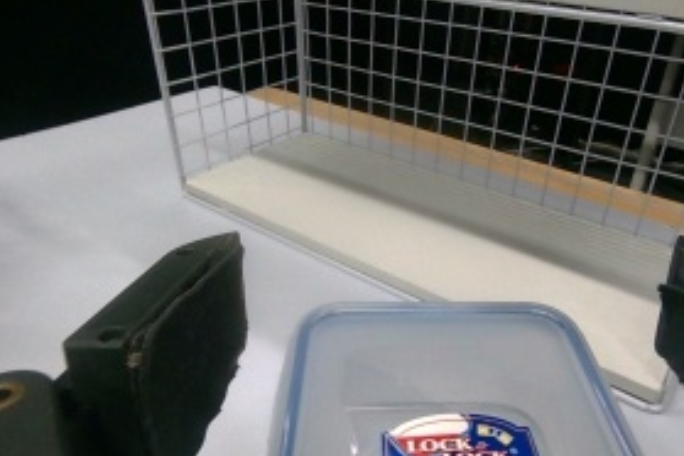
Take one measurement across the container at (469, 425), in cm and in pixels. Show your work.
Actual span ≈ 12.4 cm
Edge pixels: (280, 419), (621, 419)
Apparent span = 621 - 280 = 341 px
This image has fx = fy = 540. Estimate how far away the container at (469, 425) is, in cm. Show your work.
Depth = focal length · actual span / apparent span = 540 · 12.4 / 341 = 19.6 cm
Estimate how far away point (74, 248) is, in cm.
38.7
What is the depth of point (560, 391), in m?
0.204
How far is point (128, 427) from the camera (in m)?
0.062
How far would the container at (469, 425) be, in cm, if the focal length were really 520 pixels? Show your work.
Depth = focal length · actual span / apparent span = 520 · 12.4 / 341 = 18.9 cm
